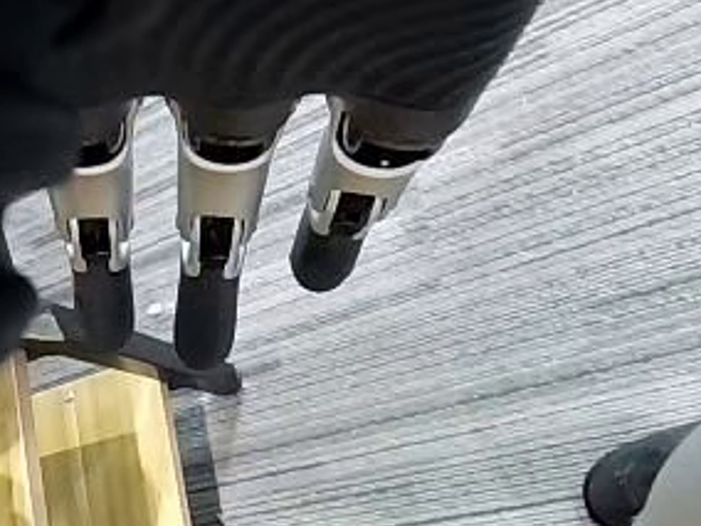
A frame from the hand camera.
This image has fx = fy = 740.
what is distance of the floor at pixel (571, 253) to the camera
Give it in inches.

23.3 inches

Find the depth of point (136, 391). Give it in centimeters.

55.1 centimeters

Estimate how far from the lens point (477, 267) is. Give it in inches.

23.9 inches

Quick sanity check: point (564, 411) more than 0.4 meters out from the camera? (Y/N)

Y

